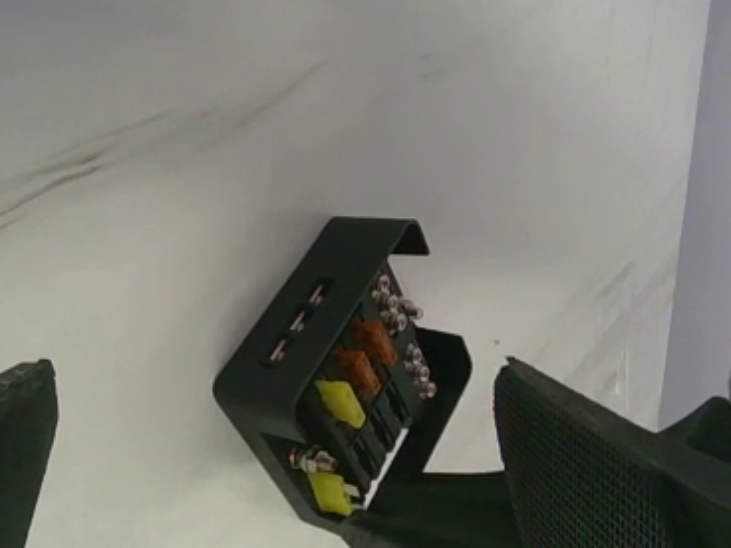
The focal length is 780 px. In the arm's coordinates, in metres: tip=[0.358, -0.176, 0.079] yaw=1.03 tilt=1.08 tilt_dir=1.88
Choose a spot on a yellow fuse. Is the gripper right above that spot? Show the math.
Yellow fuse: at (338, 394)
Spot straight below the gripper: (29, 321)
Error right in the picture ≈ 0.088 m
Error up in the picture ≈ -0.034 m
Picture right, in the arm's axes = (cos(yaw), sin(yaw)) = (cos(1.03), sin(1.03)) = (0.515, 0.857)
Picture up, in the arm's axes = (-sin(yaw), cos(yaw)) = (-0.857, 0.515)
Move = error right × picture right + error up × picture up = 0.088 × (0.515, 0.857) + (-0.034) × (-0.857, 0.515) = (0.074, 0.058) m
Goal = tip + move = (0.358, -0.176) + (0.074, 0.058) = (0.432, -0.118) m
Distance to move = √(0.074² + 0.058²) = 0.094 m
Lined up (within 0.02 m)? 0.094 ≥ 0.02, so no
